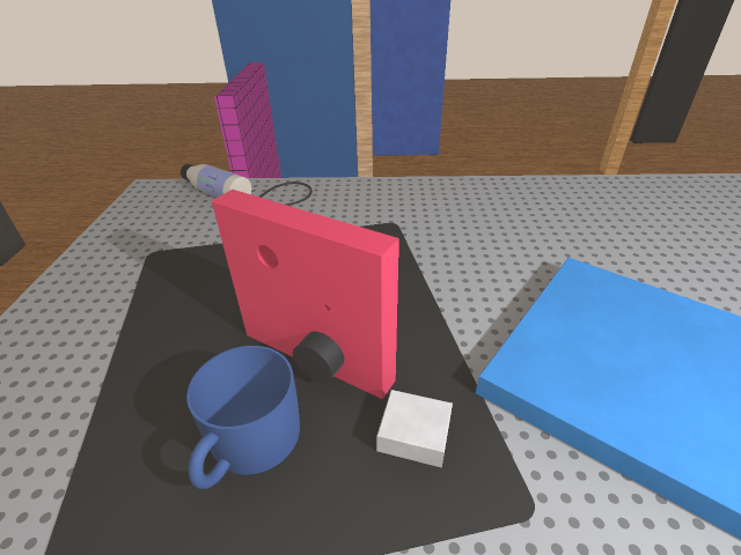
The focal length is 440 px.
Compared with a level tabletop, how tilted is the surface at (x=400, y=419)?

0°

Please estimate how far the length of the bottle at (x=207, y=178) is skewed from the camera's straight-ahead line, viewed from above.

54°

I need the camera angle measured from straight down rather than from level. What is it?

52°

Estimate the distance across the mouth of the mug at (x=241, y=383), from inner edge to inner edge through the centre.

8 centimetres

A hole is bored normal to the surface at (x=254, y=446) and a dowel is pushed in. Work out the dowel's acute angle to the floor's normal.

88°

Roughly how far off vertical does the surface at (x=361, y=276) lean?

0°

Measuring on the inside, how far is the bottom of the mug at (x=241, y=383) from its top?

7 centimetres

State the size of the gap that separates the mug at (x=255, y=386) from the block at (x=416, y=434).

7 centimetres

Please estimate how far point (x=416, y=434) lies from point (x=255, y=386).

15 centimetres

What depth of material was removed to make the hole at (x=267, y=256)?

1 centimetre

